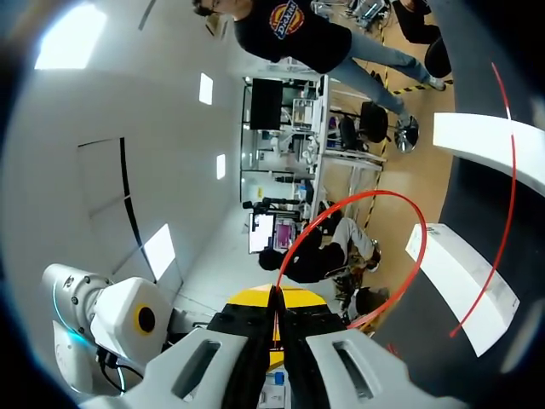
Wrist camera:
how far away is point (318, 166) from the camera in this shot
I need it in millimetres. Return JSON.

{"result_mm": 1670}

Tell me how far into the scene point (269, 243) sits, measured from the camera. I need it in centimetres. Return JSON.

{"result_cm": 248.0}

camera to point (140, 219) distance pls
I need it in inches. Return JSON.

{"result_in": 64.9}

